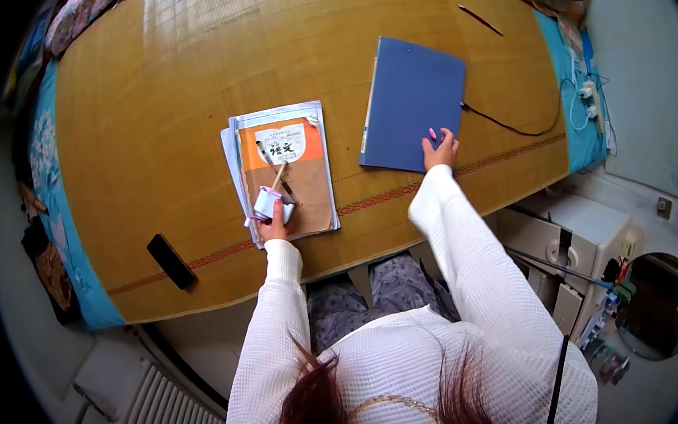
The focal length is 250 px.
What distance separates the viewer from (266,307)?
0.385 metres

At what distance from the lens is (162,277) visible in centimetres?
57.4

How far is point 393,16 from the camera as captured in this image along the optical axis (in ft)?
1.441

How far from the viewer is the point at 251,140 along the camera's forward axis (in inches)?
19.38

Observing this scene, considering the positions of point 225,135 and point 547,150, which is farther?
point 547,150

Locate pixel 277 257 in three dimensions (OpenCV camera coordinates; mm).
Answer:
(-112, 82, 434)

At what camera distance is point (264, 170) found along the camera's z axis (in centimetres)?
51.8

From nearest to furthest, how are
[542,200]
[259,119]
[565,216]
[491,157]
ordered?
1. [259,119]
2. [491,157]
3. [565,216]
4. [542,200]

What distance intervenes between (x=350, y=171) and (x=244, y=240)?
0.998 feet

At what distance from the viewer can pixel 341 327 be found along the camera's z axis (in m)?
0.434

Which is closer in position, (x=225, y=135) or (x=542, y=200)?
(x=225, y=135)

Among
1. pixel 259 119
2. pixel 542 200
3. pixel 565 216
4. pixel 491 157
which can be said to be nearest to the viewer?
pixel 259 119

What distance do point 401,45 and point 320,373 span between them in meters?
0.612

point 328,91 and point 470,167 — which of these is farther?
point 470,167

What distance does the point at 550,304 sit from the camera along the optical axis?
938 mm

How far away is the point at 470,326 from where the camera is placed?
0.785 feet

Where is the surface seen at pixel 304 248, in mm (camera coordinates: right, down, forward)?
(-87, 91, 607)

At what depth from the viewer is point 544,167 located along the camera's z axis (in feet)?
1.953

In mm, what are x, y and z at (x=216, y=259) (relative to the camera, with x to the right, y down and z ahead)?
(-319, 123, 573)

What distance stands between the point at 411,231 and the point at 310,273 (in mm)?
278

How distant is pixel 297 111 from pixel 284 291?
1.187ft

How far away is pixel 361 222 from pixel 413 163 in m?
0.188

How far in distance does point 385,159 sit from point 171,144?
1.705 feet
